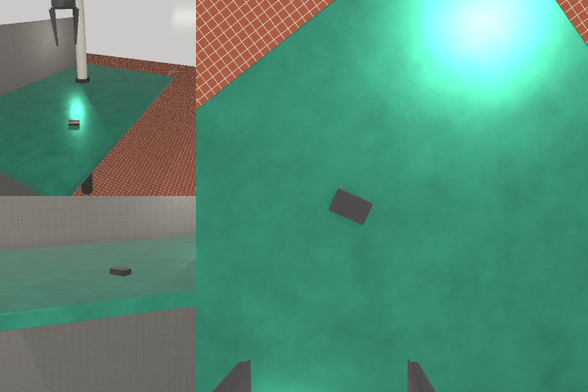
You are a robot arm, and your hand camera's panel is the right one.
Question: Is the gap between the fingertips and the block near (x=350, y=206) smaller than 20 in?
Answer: Yep.

